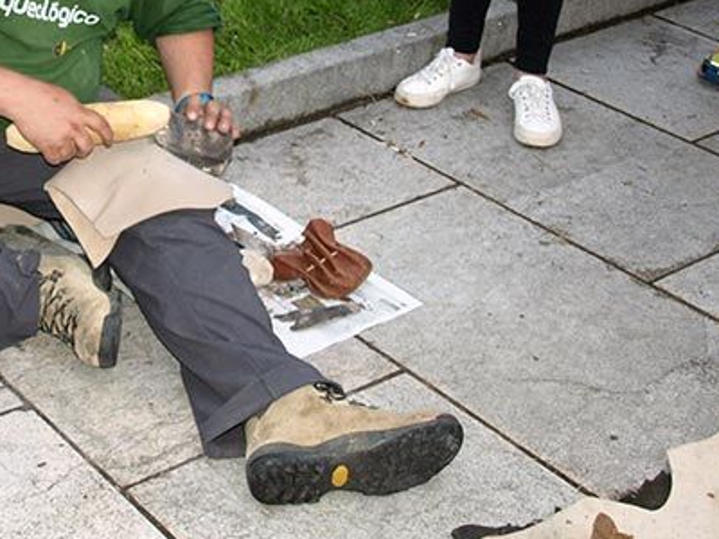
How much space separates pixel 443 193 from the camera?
4205mm

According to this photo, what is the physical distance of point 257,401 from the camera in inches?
117

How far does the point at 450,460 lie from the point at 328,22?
224 centimetres

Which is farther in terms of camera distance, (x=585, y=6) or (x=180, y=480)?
(x=585, y=6)

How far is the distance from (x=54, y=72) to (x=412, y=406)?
1.11 meters

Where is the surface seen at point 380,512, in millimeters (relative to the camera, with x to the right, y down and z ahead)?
(41, 480, 2948)

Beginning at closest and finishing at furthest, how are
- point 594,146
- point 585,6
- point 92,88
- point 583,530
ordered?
point 583,530 < point 92,88 < point 594,146 < point 585,6

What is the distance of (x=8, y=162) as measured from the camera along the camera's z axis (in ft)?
11.3

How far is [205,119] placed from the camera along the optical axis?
348 cm

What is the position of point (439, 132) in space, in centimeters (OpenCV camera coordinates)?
(25, -42, 456)

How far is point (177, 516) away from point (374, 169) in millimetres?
1660

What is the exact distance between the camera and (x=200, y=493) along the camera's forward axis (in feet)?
9.72

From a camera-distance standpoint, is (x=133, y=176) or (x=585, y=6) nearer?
(x=133, y=176)

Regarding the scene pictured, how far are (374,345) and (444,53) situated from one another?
1.49 metres

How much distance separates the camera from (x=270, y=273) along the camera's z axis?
364cm

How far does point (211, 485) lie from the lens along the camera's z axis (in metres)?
2.99

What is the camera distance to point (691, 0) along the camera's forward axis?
18.8 feet

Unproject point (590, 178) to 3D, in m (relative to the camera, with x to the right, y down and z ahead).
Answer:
(0.67, -0.26, 4.34)

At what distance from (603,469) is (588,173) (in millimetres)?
1433

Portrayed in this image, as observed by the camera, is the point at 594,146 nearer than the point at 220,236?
No

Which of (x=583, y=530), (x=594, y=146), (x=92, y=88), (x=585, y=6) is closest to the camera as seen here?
(x=583, y=530)

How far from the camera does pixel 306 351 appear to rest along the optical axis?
136 inches

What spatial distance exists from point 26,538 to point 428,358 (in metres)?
1.07
